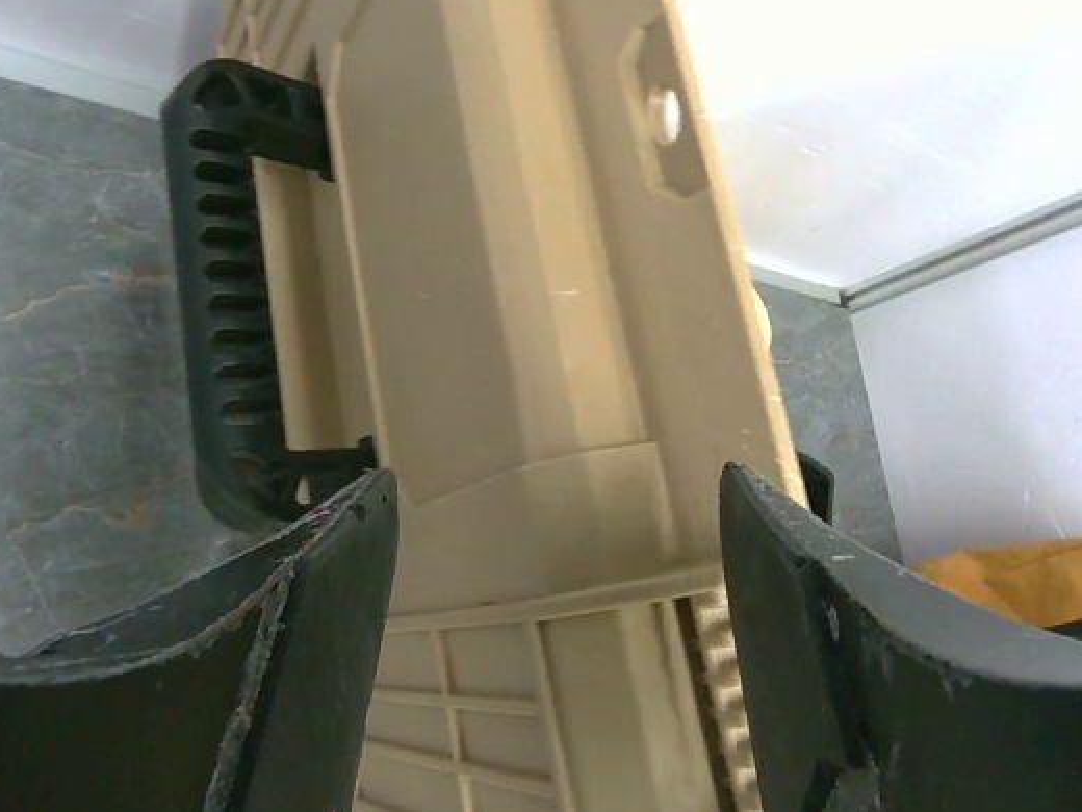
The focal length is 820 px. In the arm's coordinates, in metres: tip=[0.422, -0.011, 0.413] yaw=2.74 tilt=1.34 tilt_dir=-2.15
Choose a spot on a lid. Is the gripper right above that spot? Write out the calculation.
Lid: pixel (514, 292)
Where the gripper would land: (117, 647)
Gap right in the image: about 0.001 m
Gap up in the image: about 0.047 m
Image right, in the arm's axes = (cos(yaw), sin(yaw)) = (cos(2.74), sin(2.74)) = (-0.920, 0.391)
Image up, in the arm's axes = (-sin(yaw), cos(yaw)) = (-0.391, -0.920)
Move = gap right * image right + gap up * image up = 0.001 * (-0.920, 0.391) + 0.047 * (-0.391, -0.920) = (-0.019, -0.043) m
Target = tip + move = (0.422, -0.011) + (-0.019, -0.043) = (0.403, -0.054) m
Length of the move = sqrt((-0.019)^2 + (-0.043)^2) = 0.047 m
Lined up (within 0.02 m)? 0.047 >= 0.02, so no
